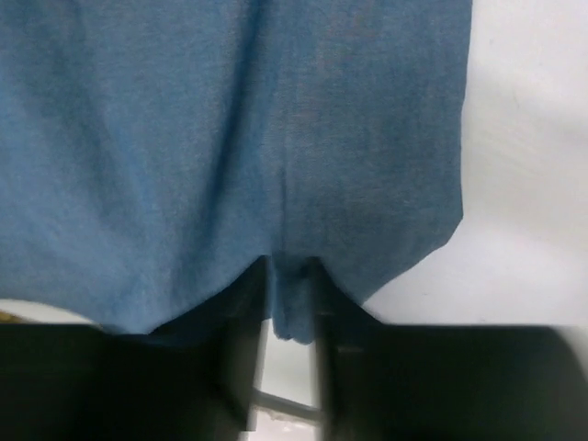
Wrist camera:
Prompt: Depth of pixel (298, 74) from the viewer? (Unit: m) A rough figure will do.
Response: 0.16 m.

Prompt: Of pixel (119, 216) and pixel (349, 66), which sits deeper in the scene?
Response: Pixel (119, 216).

Prompt: Give me the depth of pixel (496, 55). (Unit: m) A rough figure will do.
Response: 0.18 m.

Prompt: please estimate depth for pixel (36, 166)
(Unit: m) A rough figure will do.
Response: 0.18 m.

Prompt: At what distance from the camera does pixel (473, 78) appear? (Unit: m) A rough figure will do.
Response: 0.18 m.

Prompt: Tell me how far into the scene pixel (129, 130) sits, measured from the camera. (Unit: m) A rough figure will do.
Response: 0.17 m.

Prompt: If you measured straight from pixel (298, 74) to pixel (129, 130) with a ruler, what would you get? (Unit: m) A rough figure will do.
Response: 0.08 m.

